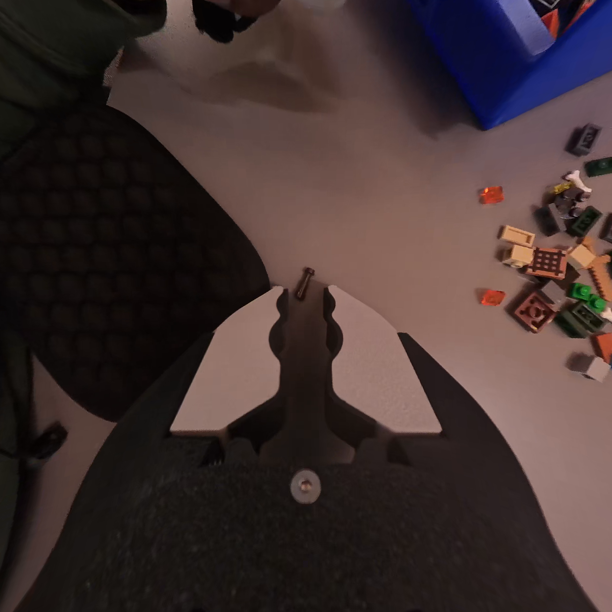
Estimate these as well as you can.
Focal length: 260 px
ok so the bin seen at [496, 56] and the loose bricks seen at [563, 265], which one is further away from the camera in this shot
=> loose bricks
From the small dark pin seen at [304, 283], how far is pixel [153, 129] in millimeters? Leave out the unit.
=> 139
What's the camera depth reading for pixel [76, 252] in millimeters? Leave out the unit.
=> 137
The bin seen at [496, 56] and the loose bricks seen at [563, 265]: distance in millimeters? Leave out the unit.
=> 103
